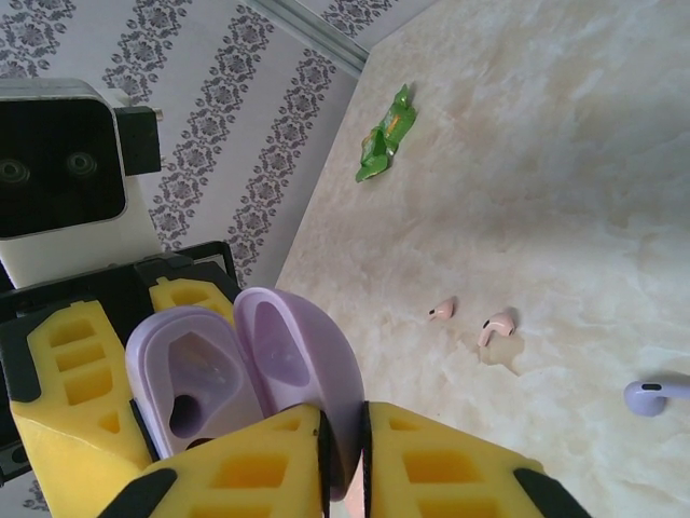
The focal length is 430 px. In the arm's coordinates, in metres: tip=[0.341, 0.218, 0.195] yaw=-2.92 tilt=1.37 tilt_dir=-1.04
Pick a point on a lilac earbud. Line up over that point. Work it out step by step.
Lilac earbud: pixel (658, 396)
Where the gripper would land: right of the image
Error right in the image: about 0.004 m
Error up in the image: about 0.050 m
Image right, in the arm's axes = (cos(yaw), sin(yaw)) = (cos(-2.92), sin(-2.92)) = (-0.976, -0.220)
Image up, in the arm's axes = (-sin(yaw), cos(yaw)) = (0.220, -0.976)
Move = error right * image right + error up * image up = 0.004 * (-0.976, -0.220) + 0.050 * (0.220, -0.976) = (0.007, -0.050) m
New position = tip + move = (0.341, 0.218) + (0.007, -0.050) = (0.348, 0.168) m
Distance to move = sqrt(0.007^2 + (-0.050)^2) = 0.050 m
Lined up already (within 0.02 m)? 0.050 >= 0.02, so no
